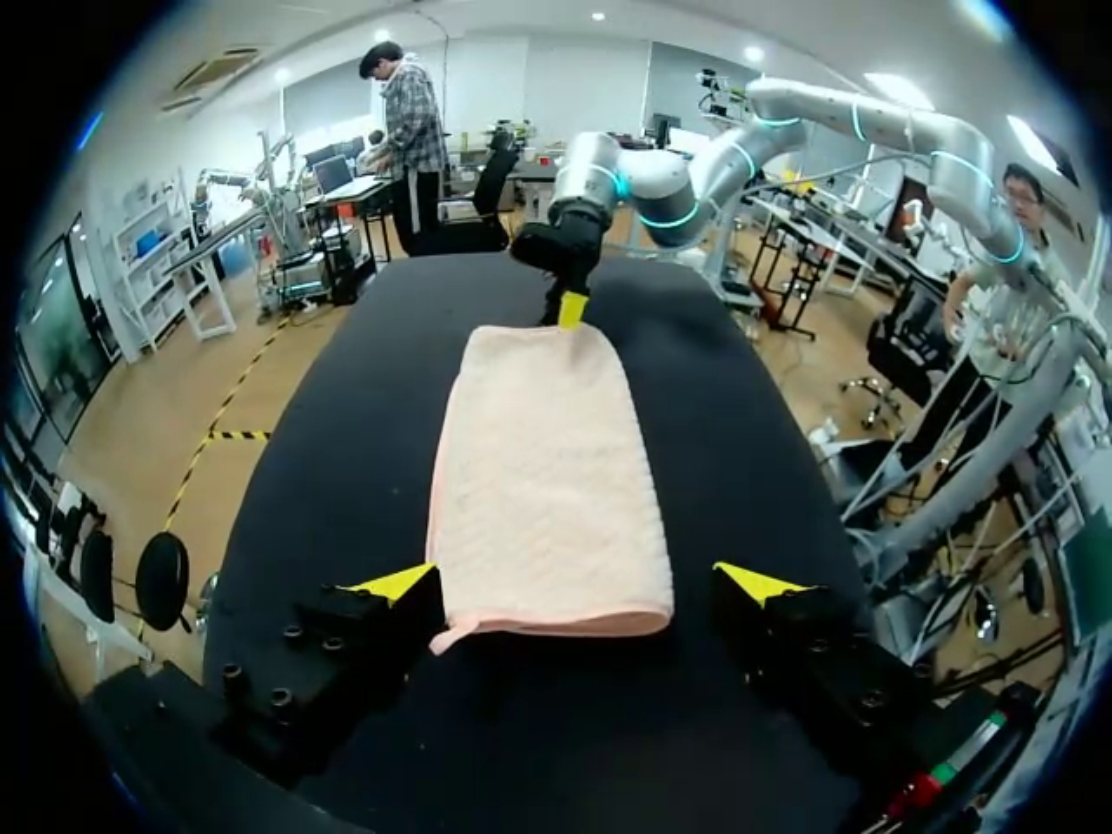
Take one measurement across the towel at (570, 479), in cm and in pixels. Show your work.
Physical span ≈ 18.6 cm
Edges: (432, 492), (650, 473)
Span in pixels = sqrt((650 - 432)^2 + (492 - 473)^2) = 219 px
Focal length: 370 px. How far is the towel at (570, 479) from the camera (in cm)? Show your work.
Depth = focal length * physical span / span in pixels = 370 * 18.6 / 219 = 31.4 cm
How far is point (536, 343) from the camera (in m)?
0.42
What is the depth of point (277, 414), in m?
1.24
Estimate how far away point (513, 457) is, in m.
0.31
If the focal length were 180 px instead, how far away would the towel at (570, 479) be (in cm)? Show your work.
Depth = focal length * physical span / span in pixels = 180 * 18.6 / 219 = 15.3 cm
